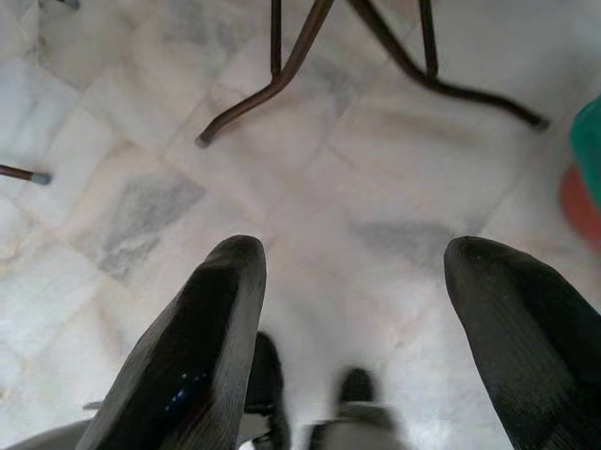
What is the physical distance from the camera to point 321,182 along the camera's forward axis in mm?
705

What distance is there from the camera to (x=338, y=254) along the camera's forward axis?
669 mm

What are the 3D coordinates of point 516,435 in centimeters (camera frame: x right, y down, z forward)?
(4.1, 4.0, 7.0)

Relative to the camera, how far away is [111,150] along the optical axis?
0.830 m

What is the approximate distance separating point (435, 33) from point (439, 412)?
70.5 centimetres

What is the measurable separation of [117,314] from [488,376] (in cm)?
76.7

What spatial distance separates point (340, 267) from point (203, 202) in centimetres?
29.7

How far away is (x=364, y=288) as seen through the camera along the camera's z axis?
647 mm

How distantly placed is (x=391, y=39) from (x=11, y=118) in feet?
3.018

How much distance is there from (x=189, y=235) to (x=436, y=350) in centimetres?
48.7

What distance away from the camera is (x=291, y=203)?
0.706 metres

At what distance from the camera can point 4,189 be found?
861mm

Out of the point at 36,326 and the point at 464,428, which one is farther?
the point at 36,326

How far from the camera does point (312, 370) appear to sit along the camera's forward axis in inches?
24.82

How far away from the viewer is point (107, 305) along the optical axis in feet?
2.409

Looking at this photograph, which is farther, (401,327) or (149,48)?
(149,48)

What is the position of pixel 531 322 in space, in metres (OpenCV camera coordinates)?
(0.040, 0.017, 0.063)

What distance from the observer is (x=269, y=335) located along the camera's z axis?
657 mm

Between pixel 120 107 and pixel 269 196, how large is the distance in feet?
1.429

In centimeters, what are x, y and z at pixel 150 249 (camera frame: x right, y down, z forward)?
(-29.0, 5.3, 74.2)

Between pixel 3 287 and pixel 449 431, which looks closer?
pixel 449 431
